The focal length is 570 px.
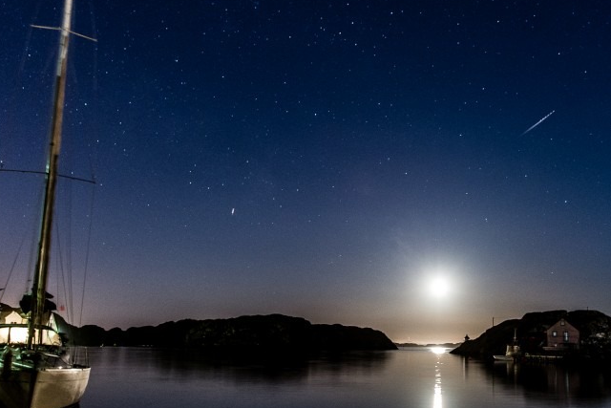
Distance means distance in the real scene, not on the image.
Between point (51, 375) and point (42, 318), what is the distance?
3.56 metres

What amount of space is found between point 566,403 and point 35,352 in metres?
33.3

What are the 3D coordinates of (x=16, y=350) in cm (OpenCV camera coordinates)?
(-1100, 557, 2244)

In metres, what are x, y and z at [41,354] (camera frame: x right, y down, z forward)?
(-9.94, 5.69, 22.17)

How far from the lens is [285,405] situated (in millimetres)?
37574

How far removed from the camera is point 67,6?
91.0 feet

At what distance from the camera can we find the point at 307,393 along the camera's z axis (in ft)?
154

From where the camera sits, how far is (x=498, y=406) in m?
37.2

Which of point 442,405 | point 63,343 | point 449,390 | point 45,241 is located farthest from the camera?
point 449,390

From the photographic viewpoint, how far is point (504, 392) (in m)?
48.0

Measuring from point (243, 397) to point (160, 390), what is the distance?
8.46 meters

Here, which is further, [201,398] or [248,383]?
[248,383]

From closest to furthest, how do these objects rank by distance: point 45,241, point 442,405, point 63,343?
point 45,241, point 63,343, point 442,405

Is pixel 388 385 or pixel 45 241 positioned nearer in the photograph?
pixel 45 241

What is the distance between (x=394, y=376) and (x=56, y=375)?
56.3 meters

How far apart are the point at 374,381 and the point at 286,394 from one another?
65.9 ft

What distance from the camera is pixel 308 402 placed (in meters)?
39.6

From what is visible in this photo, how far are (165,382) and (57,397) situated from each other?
33.5m

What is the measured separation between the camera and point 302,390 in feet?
162

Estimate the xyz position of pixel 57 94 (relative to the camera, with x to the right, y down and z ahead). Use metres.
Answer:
(-11.41, -5.08, 26.77)

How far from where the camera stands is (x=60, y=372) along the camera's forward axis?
23.1m

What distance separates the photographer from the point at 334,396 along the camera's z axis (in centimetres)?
4512

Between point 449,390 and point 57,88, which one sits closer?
point 57,88
